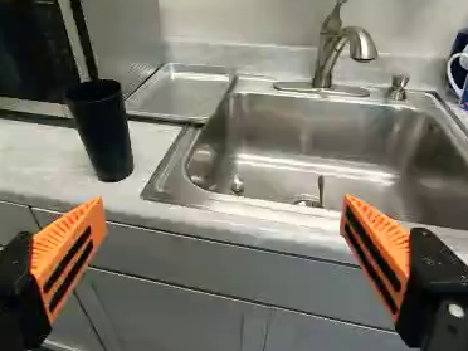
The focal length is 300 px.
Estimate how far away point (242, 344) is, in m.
0.701
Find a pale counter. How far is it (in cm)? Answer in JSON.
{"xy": [34, 172], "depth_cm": 56.9}
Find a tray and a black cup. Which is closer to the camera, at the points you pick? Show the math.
Tray: at (181, 93), depth ≈ 83.7 cm
Black cup: at (102, 137), depth ≈ 49.0 cm
Depths: 49.0 < 83.7
Answer: black cup
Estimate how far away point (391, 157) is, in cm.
82.5
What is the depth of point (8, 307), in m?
0.105
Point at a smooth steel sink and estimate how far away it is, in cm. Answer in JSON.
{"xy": [335, 151], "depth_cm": 86.8}
